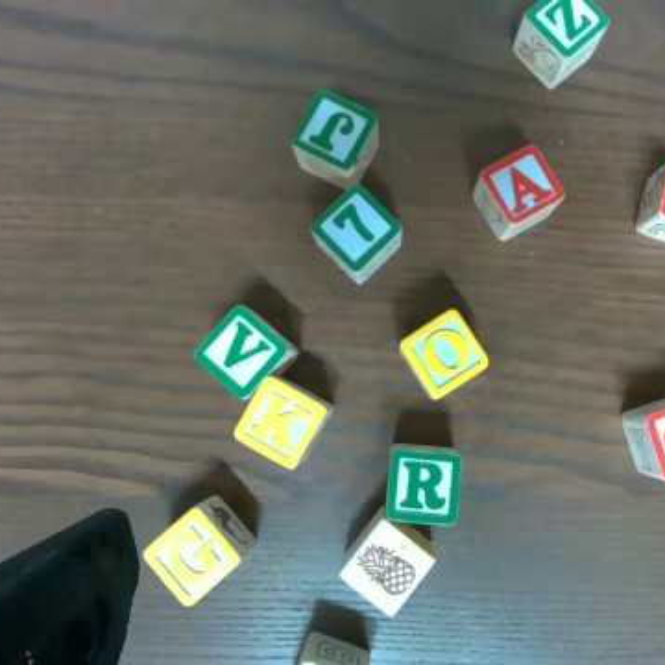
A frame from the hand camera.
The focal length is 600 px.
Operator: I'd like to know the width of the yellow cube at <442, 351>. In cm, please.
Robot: about 3.0cm
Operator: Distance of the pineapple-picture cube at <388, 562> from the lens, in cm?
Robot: about 24.9cm
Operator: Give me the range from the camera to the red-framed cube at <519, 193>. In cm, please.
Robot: about 26.8cm
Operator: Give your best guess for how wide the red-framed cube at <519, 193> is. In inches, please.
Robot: about 1.4in
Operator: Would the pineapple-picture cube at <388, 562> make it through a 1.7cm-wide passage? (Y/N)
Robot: N
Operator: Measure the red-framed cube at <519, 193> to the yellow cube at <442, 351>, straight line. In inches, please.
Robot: about 3.1in
